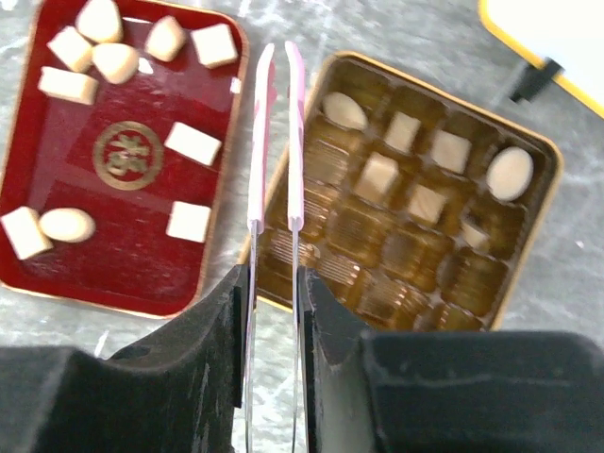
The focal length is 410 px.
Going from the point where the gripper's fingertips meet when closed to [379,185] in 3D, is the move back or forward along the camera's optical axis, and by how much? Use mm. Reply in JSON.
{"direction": "forward", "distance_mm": 157}

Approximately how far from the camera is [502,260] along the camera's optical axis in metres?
0.290

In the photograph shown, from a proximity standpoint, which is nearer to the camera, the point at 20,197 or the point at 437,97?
the point at 437,97

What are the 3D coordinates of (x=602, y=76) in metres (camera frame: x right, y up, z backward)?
(0.224, 0.112, -0.307)

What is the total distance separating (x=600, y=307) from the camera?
13.58 inches

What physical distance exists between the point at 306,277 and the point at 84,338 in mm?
277

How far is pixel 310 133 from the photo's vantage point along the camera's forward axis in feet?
1.024

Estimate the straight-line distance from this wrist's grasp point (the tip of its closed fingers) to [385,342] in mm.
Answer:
116

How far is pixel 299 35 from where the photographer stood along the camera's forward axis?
1.103ft

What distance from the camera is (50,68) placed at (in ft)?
1.021

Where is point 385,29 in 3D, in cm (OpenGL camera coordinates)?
(6.9, 16.4, -34.0)

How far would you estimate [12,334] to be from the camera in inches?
12.71

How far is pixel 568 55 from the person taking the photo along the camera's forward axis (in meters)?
0.307

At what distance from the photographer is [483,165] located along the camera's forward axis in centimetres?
29.8

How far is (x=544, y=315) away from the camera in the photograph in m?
0.343

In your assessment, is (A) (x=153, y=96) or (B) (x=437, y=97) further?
(A) (x=153, y=96)

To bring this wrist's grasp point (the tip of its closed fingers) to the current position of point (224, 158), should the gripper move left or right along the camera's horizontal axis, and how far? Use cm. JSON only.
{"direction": "left", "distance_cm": 5.1}

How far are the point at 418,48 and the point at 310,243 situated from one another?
0.186m

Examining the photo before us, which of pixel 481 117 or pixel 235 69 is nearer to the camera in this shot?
pixel 481 117

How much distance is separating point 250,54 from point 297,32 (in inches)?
1.69

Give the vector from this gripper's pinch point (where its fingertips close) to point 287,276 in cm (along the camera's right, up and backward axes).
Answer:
(-0.2, -2.1, -17.5)

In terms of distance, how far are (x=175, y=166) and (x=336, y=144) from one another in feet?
0.427

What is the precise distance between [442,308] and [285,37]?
0.814 feet

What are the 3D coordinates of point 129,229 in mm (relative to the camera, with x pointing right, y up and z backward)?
(-139, -3, -326)

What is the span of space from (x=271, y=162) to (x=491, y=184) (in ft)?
0.547
